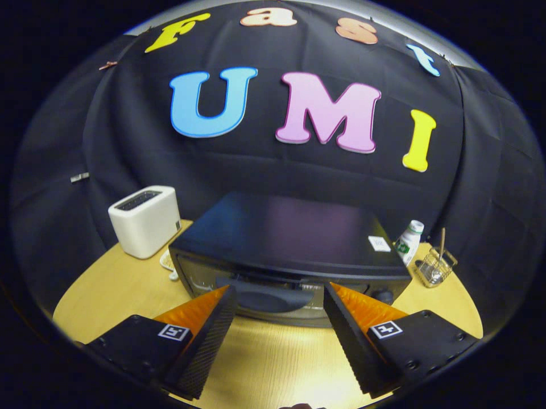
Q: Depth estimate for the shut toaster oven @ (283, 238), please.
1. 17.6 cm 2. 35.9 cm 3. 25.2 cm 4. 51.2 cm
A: 3. 25.2 cm
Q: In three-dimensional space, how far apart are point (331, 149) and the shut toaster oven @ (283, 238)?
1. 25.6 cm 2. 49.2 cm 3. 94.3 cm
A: 2. 49.2 cm
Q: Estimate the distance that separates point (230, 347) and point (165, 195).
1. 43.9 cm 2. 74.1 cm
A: 1. 43.9 cm
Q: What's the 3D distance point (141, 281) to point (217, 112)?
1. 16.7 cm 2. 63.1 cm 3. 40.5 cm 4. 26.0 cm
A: 2. 63.1 cm
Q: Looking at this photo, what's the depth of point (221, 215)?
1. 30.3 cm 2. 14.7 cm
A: 1. 30.3 cm
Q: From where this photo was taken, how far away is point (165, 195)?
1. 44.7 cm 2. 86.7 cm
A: 1. 44.7 cm
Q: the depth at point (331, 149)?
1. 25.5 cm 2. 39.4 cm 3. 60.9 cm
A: 3. 60.9 cm
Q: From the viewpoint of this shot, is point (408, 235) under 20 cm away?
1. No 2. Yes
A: 1. No
